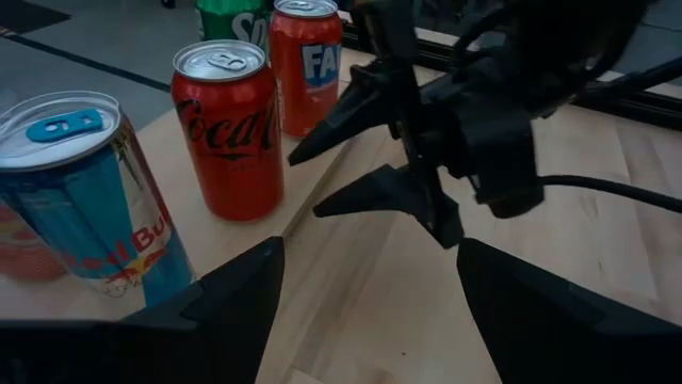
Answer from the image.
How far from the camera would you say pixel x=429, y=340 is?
It's about 26.7 cm away.
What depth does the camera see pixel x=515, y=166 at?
Roughly 17.9 cm from the viewpoint.
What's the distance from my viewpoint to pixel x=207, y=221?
The camera is 27.4 cm from pixel x=207, y=221.
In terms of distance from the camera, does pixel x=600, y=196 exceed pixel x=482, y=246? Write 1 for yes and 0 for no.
1
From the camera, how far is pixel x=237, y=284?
7.2 cm from the camera.
